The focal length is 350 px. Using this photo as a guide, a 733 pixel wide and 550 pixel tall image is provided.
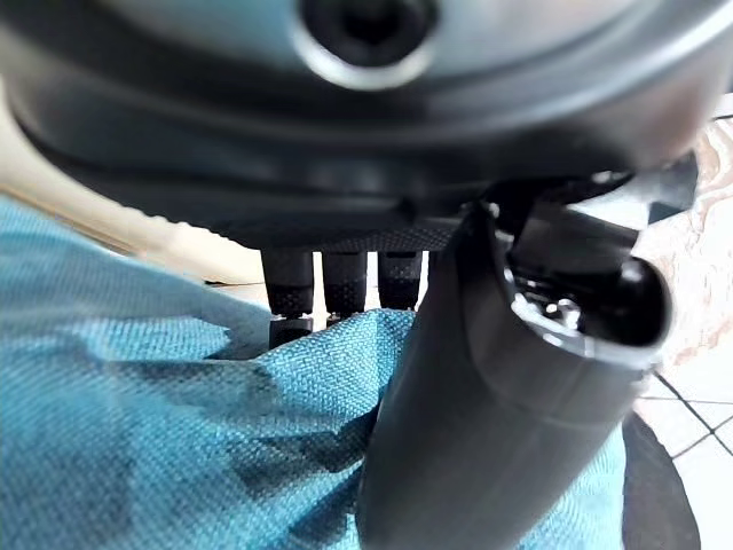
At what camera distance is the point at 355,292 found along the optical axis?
12.5 cm

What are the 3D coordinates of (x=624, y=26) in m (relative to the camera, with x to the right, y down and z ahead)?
(0.034, -0.037, 0.049)

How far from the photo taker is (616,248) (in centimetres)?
7.0

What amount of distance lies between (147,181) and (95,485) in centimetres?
8.3

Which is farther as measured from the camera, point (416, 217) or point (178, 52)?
point (416, 217)

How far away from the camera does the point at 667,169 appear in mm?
70

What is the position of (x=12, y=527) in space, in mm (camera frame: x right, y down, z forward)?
(-78, 50, 69)

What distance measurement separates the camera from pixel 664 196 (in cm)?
6.9

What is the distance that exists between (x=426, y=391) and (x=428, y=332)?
0.015 m

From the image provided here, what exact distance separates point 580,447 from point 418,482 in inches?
1.60

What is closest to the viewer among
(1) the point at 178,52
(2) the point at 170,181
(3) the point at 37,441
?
(1) the point at 178,52

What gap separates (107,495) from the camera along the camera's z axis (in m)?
0.091

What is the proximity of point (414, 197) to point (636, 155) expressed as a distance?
41 mm

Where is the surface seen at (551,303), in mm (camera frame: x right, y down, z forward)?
(36, 3, 74)

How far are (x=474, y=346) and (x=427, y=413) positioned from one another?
0.025m

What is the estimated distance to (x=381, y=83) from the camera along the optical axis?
53mm

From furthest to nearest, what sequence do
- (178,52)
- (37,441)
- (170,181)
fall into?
(37,441) → (170,181) → (178,52)

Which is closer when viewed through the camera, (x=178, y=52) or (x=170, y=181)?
(x=178, y=52)

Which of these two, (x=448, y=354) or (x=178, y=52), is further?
(x=448, y=354)

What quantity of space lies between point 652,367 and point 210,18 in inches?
3.57

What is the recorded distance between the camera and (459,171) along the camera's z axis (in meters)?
0.065

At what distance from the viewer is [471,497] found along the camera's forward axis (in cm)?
8.7

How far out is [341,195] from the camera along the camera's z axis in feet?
0.228
